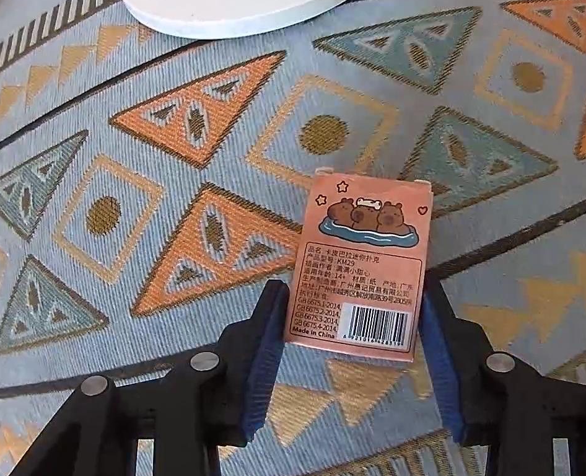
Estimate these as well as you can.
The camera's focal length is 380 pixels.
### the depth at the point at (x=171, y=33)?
about 14.9 centimetres

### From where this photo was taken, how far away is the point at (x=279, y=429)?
about 13.0 centimetres

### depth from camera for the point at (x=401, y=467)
about 12.2 centimetres

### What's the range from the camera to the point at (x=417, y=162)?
about 13.7 centimetres

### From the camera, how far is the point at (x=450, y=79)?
about 14.0 centimetres

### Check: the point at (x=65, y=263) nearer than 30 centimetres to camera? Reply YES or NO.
YES

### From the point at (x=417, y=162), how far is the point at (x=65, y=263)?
about 15.6 centimetres

